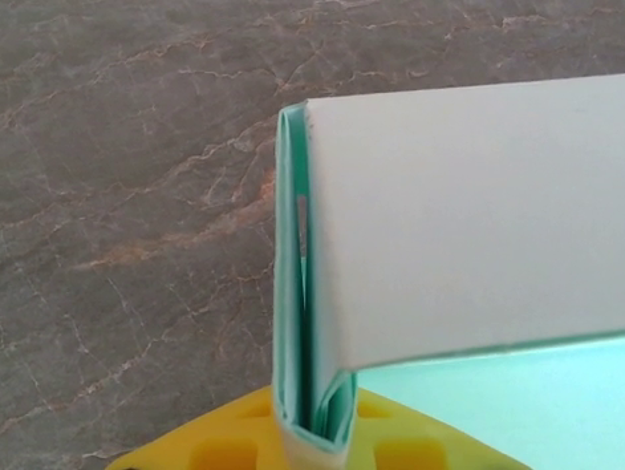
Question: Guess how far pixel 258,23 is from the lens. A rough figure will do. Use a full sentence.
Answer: From the look of it, pixel 258,23 is 31 cm from the camera.

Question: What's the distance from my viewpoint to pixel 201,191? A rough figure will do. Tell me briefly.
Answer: The depth of pixel 201,191 is 26 cm.

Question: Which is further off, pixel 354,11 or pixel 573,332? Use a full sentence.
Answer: Of the two, pixel 354,11 and pixel 573,332, the farther is pixel 354,11.

